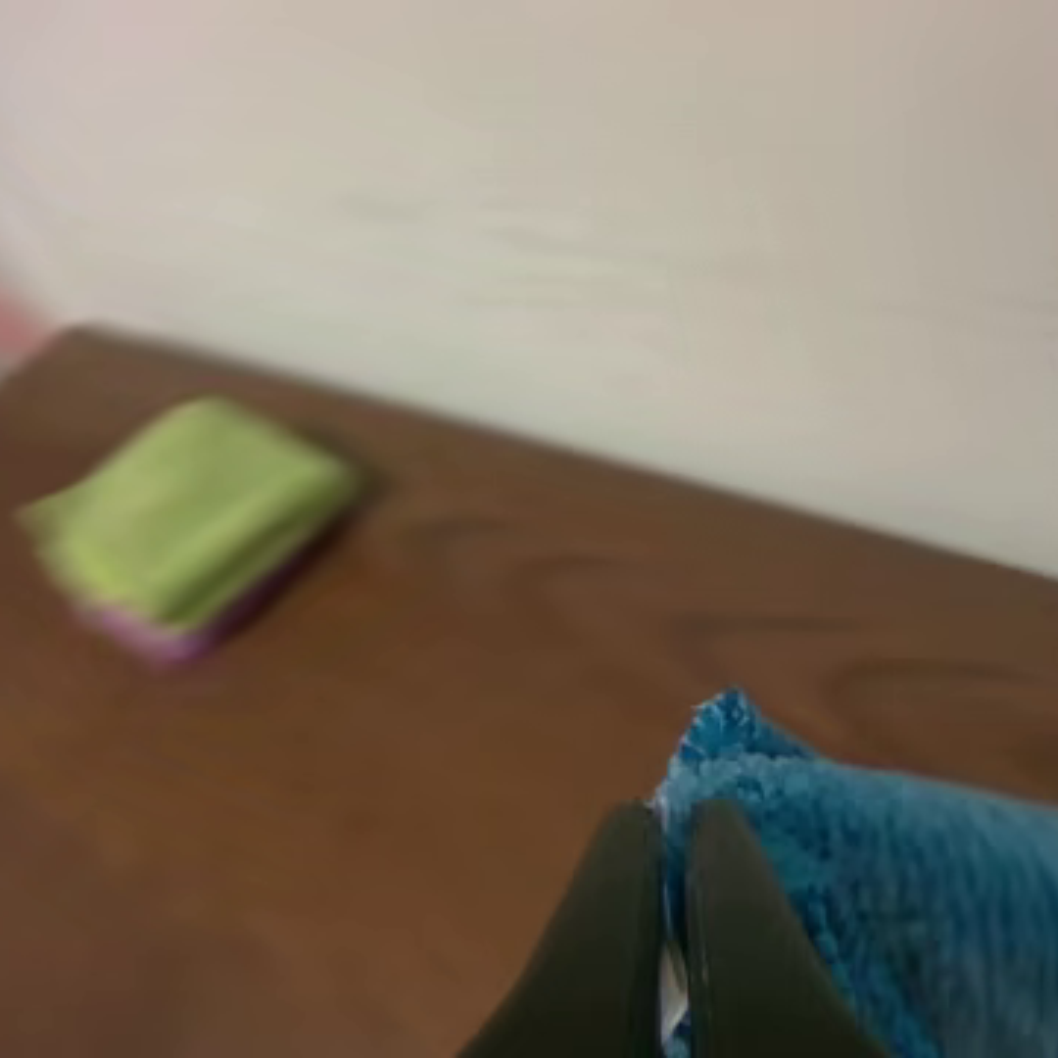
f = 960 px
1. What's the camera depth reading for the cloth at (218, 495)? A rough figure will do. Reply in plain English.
Its depth is about 24 inches.
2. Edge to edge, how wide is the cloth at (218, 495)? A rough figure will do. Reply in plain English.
About 7 inches.
